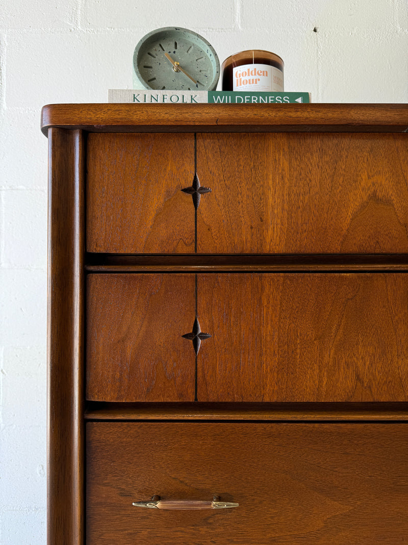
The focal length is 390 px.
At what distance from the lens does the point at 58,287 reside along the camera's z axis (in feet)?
1.82

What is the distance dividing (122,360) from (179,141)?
33 centimetres

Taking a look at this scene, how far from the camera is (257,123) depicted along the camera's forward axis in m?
0.55

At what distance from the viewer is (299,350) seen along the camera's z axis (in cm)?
56

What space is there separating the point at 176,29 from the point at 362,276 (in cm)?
51

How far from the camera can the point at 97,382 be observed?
56cm

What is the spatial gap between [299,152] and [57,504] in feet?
1.98

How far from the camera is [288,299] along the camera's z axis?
56 cm

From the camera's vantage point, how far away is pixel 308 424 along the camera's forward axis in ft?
1.81

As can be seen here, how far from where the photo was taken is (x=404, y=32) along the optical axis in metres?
0.95

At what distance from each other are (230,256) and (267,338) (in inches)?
5.1

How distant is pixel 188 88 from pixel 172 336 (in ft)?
1.41

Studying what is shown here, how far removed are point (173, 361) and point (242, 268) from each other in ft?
0.54

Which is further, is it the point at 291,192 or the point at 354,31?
the point at 354,31

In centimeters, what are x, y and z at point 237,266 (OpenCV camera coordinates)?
(5, -1, 56)

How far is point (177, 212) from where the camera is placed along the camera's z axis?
57 cm

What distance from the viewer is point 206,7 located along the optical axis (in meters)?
0.95

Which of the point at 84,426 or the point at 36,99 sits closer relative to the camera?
the point at 84,426

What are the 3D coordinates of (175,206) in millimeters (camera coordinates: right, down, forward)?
(-42, -95, 566)

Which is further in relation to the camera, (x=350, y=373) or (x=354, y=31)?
(x=354, y=31)

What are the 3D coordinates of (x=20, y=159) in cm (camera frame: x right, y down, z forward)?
(-45, -27, 96)
